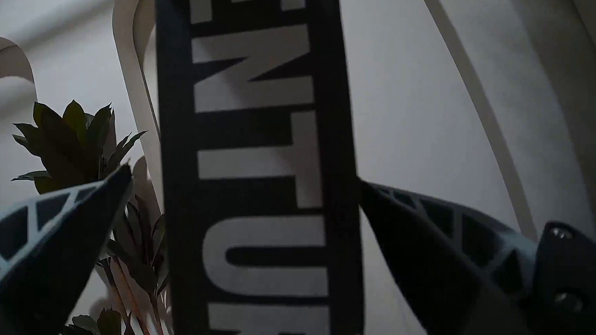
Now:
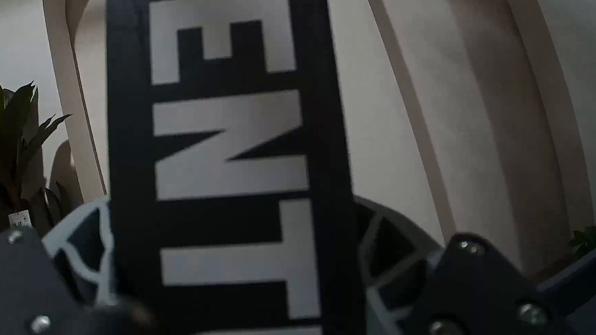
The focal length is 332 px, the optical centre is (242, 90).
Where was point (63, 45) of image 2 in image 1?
[133, 70]
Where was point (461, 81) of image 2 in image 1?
[527, 71]
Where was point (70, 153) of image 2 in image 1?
[147, 168]
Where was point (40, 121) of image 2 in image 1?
[118, 140]
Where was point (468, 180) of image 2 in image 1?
[543, 174]
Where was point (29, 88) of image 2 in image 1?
[107, 110]
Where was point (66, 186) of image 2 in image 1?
[144, 198]
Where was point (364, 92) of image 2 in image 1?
[428, 90]
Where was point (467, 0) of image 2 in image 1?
out of view
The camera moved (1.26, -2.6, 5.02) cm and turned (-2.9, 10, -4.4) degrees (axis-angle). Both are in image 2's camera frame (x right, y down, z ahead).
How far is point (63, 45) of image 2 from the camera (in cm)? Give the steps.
Same point in image 1: (133, 70)
Lens distortion: too large to triangulate
Depth ≈ 142.0 cm
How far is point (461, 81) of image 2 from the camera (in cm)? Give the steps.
Same point in image 1: (527, 71)
Lens distortion: too large to triangulate
Depth ≈ 143.9 cm
